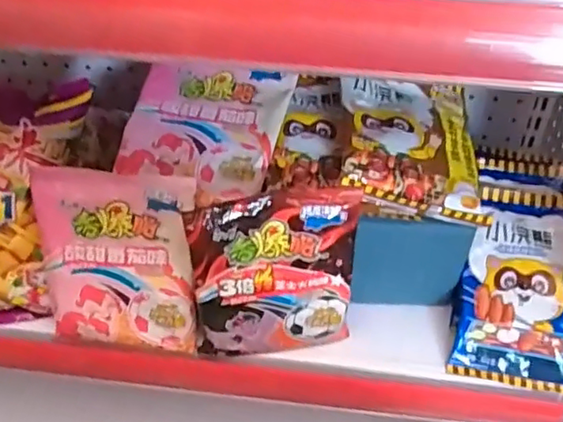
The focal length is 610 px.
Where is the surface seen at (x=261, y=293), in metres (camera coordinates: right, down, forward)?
(-0.016, 0.064, 0.469)

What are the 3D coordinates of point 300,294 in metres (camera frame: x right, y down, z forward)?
(0.015, 0.065, 0.475)

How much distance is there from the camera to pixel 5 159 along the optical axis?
489 mm

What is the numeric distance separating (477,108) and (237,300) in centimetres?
36.1

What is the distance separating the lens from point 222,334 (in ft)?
1.603

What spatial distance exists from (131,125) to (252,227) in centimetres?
14.6

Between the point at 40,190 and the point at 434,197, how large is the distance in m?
0.302

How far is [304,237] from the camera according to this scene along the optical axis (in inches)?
17.79

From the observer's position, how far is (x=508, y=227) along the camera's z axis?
539 millimetres

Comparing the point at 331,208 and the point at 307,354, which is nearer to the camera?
the point at 331,208

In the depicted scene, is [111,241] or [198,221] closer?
[198,221]

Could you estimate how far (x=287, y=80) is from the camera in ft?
1.707

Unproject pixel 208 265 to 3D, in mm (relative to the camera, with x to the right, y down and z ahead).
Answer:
(-54, 41, 452)

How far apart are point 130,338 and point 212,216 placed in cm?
14.9

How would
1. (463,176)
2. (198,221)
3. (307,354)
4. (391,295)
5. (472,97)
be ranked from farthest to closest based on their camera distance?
(472,97) → (391,295) → (307,354) → (463,176) → (198,221)

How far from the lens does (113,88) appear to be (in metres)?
0.696

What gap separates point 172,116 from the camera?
51.5 centimetres

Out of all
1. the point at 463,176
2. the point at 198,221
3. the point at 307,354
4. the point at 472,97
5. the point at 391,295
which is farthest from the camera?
the point at 472,97

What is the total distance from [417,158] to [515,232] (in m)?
0.136

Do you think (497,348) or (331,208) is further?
(497,348)

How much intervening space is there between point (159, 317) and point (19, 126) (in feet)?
0.635

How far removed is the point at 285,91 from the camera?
51.5cm

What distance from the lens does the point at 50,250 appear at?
0.485 metres
